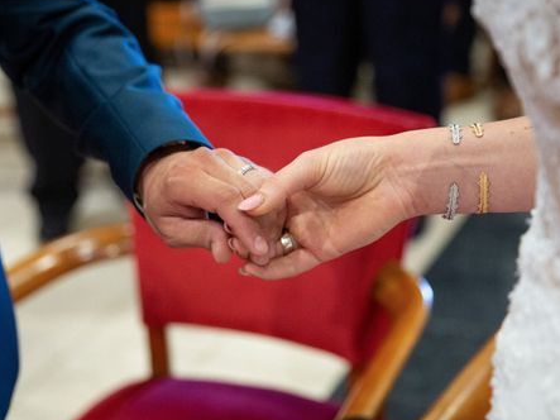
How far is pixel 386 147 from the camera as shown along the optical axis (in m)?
0.93

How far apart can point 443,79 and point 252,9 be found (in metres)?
1.54

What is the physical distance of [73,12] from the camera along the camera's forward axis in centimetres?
99

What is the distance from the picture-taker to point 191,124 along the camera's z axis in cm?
99

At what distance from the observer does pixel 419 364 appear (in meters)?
2.31

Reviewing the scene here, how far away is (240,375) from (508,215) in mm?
1425

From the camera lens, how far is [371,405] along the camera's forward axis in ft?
3.41

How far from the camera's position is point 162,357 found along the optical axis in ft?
4.87

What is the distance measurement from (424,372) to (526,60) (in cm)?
184

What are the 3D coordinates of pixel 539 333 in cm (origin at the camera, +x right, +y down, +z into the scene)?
(19, 9, 62)

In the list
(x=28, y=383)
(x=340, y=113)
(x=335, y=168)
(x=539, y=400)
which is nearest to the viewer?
(x=539, y=400)

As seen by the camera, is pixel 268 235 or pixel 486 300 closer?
pixel 268 235

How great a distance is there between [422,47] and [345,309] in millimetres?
1679

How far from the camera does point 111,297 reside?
9.04 ft

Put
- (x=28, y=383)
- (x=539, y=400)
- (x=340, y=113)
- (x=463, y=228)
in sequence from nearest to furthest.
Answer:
(x=539, y=400), (x=340, y=113), (x=28, y=383), (x=463, y=228)

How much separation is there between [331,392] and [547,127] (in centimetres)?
174

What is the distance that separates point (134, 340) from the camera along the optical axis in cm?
249

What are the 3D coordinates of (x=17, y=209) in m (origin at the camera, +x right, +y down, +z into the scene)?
(-1.09, 0.00, 3.50)

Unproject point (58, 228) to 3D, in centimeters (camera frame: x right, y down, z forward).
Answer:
(-81, 7, 311)

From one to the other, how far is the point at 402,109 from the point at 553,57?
7.83ft

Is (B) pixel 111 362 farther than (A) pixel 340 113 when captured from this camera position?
Yes

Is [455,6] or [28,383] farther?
[455,6]

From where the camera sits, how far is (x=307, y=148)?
123 centimetres
